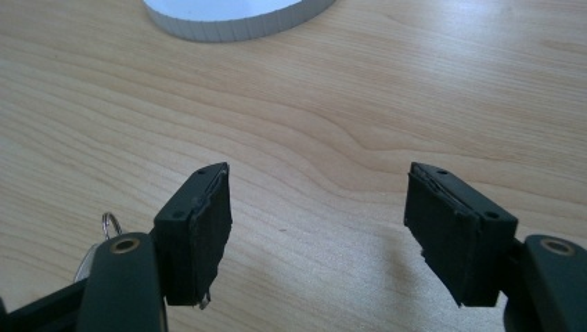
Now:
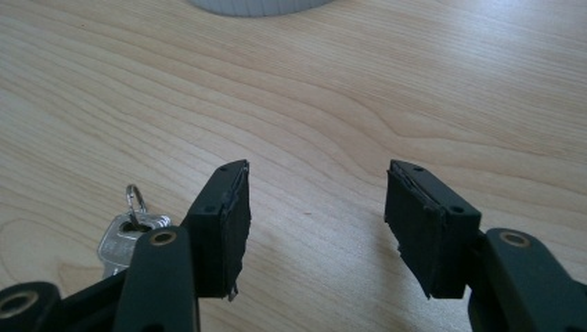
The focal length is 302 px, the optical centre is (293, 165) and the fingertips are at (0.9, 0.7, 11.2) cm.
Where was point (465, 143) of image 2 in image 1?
[428, 152]
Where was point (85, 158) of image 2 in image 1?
[60, 189]
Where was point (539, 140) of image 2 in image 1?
[494, 146]
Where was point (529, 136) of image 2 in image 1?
[485, 143]
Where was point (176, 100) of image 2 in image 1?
[151, 126]
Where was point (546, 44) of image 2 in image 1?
[495, 58]
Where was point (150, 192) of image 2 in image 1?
[127, 219]
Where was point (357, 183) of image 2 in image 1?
[329, 197]
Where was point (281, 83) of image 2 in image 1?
[253, 105]
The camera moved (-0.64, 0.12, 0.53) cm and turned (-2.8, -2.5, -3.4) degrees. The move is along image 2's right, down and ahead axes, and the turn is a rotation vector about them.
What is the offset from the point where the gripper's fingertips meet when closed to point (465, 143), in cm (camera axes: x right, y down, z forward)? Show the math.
In image 1: (428, 152)
Lens distortion: small
With the camera's turn undone = (428, 152) rotated by (2.8, 2.5, 3.4) degrees = (446, 145)
Shift in x = 446 - 465 = -19 px
Pixels from centre = 446 - 293 = 153 px
Depth = (focal length · move right - pixels from centre · move ahead) / shift = (302 · (-0.64) - 153 · 0.53) / (-19) = (-193.28 - 81.09) / (-19) = -274.37 / (-19) = 14.4 cm
Right of the camera = (x - centre x) · depth / focal length = (465 - 293) · 14.4 / 302 = 8.2 cm
Down from the camera = (y - centre y) · depth / focal length = (143 - 165) · 14.4 / 302 = -1.0 cm
From the fingertips = (right, down, depth) - fingertips = (8.2, -1.0, 14.4) - (0.9, 0.7, 11.2) = (7.3, -1.7, 3.2) cm
If I closed now, would that point be between the fingertips? no
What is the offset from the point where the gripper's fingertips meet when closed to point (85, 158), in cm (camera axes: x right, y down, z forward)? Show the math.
In image 1: (60, 189)
Lens distortion: small
With the camera's turn undone = (60, 189) rotated by (2.8, 2.5, 3.4) degrees = (80, 161)
Shift in x = 80 - 85 = -5 px, too small to triangulate
Depth ≈ 15.5 cm
Right of the camera = (x - centre x) · depth / focal length = (85 - 293) · 15.5 / 302 = -10.7 cm
Down from the camera = (y - centre y) · depth / focal length = (158 - 165) · 15.5 / 302 = -0.4 cm
From the fingertips = (right, down, depth) - fingertips = (-10.7, -0.4, 15.5) - (0.9, 0.7, 11.2) = (-11.6, -1.1, 4.3) cm
If I closed now, would that point be between the fingertips? no
